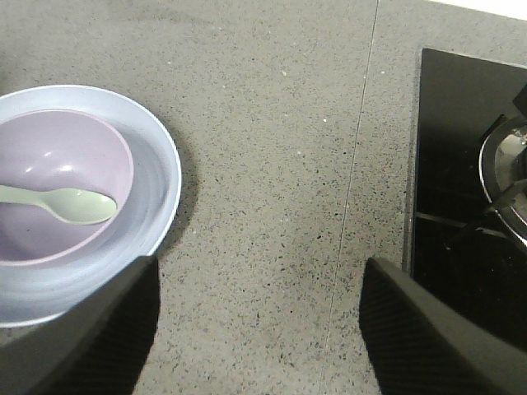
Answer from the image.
The glossy black stovetop at column 461, row 189 lies ahead of the gripper tips, along the gripper axis, by 10.4 inches.
